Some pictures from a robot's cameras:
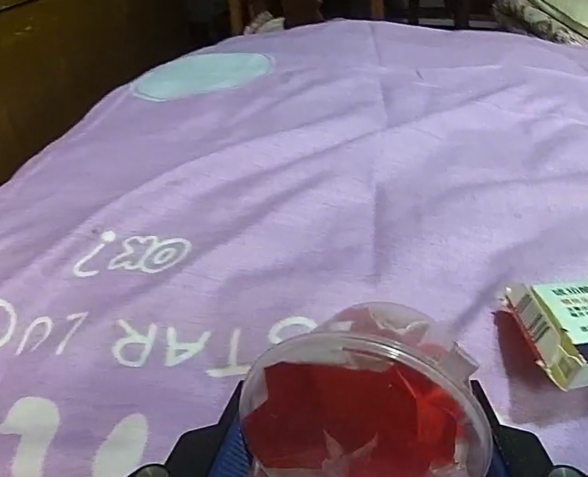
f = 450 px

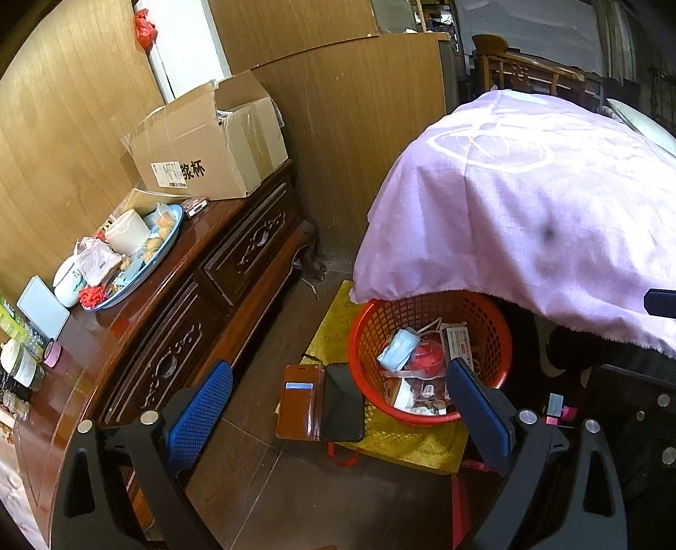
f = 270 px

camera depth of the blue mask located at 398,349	13.9 inches.
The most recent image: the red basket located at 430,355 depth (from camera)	13.4 inches.
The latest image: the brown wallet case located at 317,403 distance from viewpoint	17.5 inches.
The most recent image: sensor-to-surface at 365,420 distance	16.2 inches.
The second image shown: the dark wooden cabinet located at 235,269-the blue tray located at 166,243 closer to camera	The blue tray.
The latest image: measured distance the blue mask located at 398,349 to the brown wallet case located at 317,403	7.9 inches.
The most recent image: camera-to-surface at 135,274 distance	14.8 inches.
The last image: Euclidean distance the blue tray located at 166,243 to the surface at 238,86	15.1 inches.
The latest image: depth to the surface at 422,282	12.8 inches.
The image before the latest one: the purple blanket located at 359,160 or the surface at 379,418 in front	The surface at 379,418.
